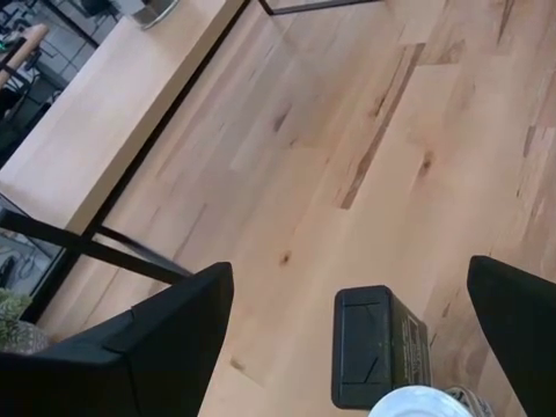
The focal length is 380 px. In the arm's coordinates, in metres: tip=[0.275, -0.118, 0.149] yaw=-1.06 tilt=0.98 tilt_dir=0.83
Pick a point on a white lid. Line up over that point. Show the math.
White lid: pixel (419, 399)
Where the gripper would land: (437, 367)
Gap right in the picture: about 0.005 m, ignoring height (the point only appears left of the landing spot because of the viewpoint)
Gap up in the picture: about -0.027 m
Picture right, in the arm's axes = (cos(yaw), sin(yaw)) = (cos(-1.06), sin(-1.06)) = (0.489, -0.872)
Picture up, in the arm's axes = (-sin(yaw), cos(yaw)) = (0.872, 0.489)
Move = gap right * picture right + gap up * picture up = 0.005 * (0.489, -0.872) + (-0.027) * (0.872, 0.489) = (-0.021, -0.018) m
Target = tip + move = (0.275, -0.118) + (-0.021, -0.018) = (0.254, -0.136) m
Length of the move = sqrt((-0.021)^2 + (-0.018)^2) = 0.028 m
Lined up already (within 0.02 m)? 0.028 >= 0.02, so no
